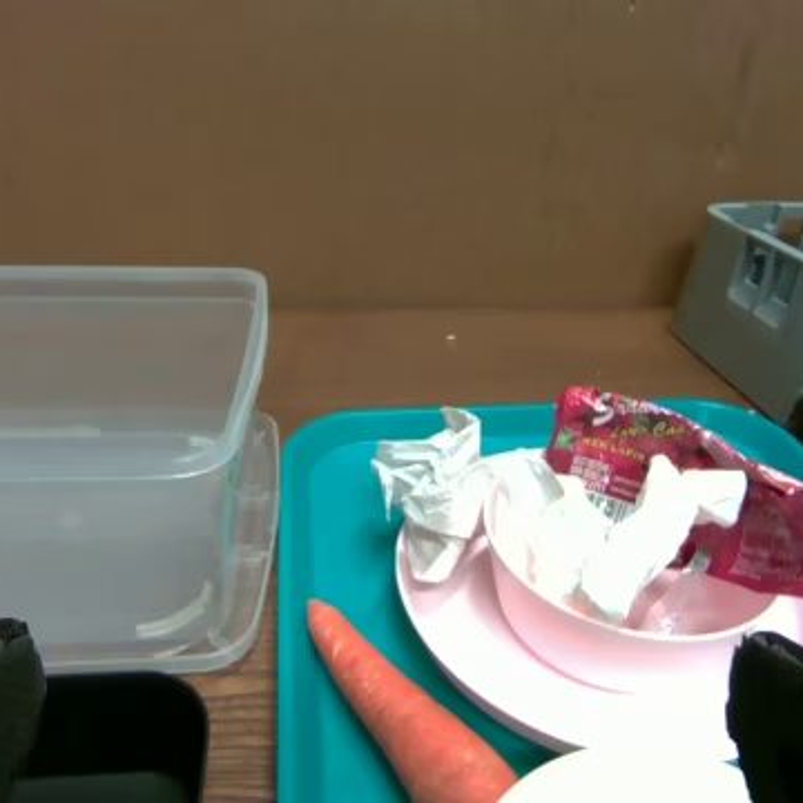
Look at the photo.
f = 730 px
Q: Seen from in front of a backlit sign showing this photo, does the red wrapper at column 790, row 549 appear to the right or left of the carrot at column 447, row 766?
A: right
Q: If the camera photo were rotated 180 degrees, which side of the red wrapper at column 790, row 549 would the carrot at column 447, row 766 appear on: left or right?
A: right
